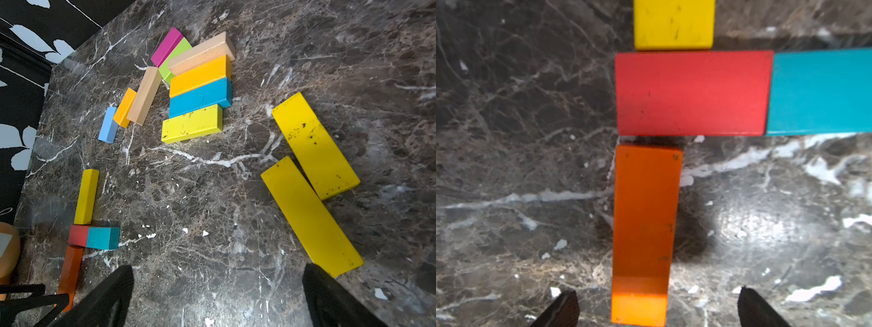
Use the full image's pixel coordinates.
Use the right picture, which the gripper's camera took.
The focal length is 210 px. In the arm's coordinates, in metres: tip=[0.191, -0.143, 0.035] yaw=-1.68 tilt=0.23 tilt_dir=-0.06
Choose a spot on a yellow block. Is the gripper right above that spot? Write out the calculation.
Yellow block: at (674, 23)
Spot straight below the gripper: (655, 281)
Gap right in the picture ≈ 0.008 m
Gap up in the picture ≈ 0.105 m
Picture right, in the arm's axes = (cos(yaw), sin(yaw)) = (cos(-1.68), sin(-1.68)) = (-0.109, -0.994)
Picture up, in the arm's axes = (-sin(yaw), cos(yaw)) = (0.994, -0.109)
Move = gap right × picture right + gap up × picture up = 0.008 × (-0.109, -0.994) + 0.105 × (0.994, -0.109) = (0.103, -0.019) m
Target = tip + move = (0.191, -0.143) + (0.103, -0.019) = (0.294, -0.162) m
Distance to move = √(0.103² + (-0.019)²) = 0.105 m
Lined up (within 0.02 m)? 0.105 ≥ 0.02, so no
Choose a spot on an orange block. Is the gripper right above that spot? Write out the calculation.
Orange block: at (643, 224)
Spot straight below the gripper: (655, 281)
Gap right in the picture ≈ -0.005 m
Gap up in the picture ≈ 0.030 m
Picture right, in the arm's axes = (cos(yaw), sin(yaw)) = (cos(-1.68), sin(-1.68)) = (-0.109, -0.994)
Picture up, in the arm's axes = (-sin(yaw), cos(yaw)) = (0.994, -0.109)
Move = gap right × picture right + gap up × picture up = -0.005 × (-0.109, -0.994) + 0.030 × (0.994, -0.109) = (0.030, 0.002) m
Target = tip + move = (0.191, -0.143) + (0.030, 0.002) = (0.221, -0.141) m
Distance to move = √(0.030² + 0.002²) = 0.030 m
Lined up (within 0.02 m)? 0.030 ≥ 0.02, so no
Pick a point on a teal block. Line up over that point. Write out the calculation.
Teal block: at (850, 90)
Spot straight below the gripper: (655, 281)
Gap right in the picture ≈ 0.075 m
Gap up in the picture ≈ 0.084 m
Picture right, in the arm's axes = (cos(yaw), sin(yaw)) = (cos(-1.68), sin(-1.68)) = (-0.109, -0.994)
Picture up, in the arm's axes = (-sin(yaw), cos(yaw)) = (0.994, -0.109)
Move = gap right × picture right + gap up × picture up = 0.075 × (-0.109, -0.994) + 0.084 × (0.994, -0.109) = (0.075, -0.084) m
Target = tip + move = (0.191, -0.143) + (0.075, -0.084) = (0.266, -0.227) m
Distance to move = √(0.075² + (-0.084)²) = 0.113 m
Lined up before the move (within 0.02 m)? 0.113 ≥ 0.02, so no
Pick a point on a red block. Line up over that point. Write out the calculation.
Red block: at (691, 93)
Spot straight below the gripper: (655, 281)
Gap right in the picture ≈ 0.015 m
Gap up in the picture ≈ 0.083 m
Picture right, in the arm's axes = (cos(yaw), sin(yaw)) = (cos(-1.68), sin(-1.68)) = (-0.109, -0.994)
Picture up, in the arm's axes = (-sin(yaw), cos(yaw)) = (0.994, -0.109)
Move = gap right × picture right + gap up × picture up = 0.015 × (-0.109, -0.994) + 0.083 × (0.994, -0.109) = (0.081, -0.024) m
Target = tip + move = (0.191, -0.143) + (0.081, -0.024) = (0.272, -0.167) m
Distance to move = √(0.081² + (-0.024)²) = 0.084 m
Lined up before the move (within 0.02 m)? 0.084 ≥ 0.02, so no
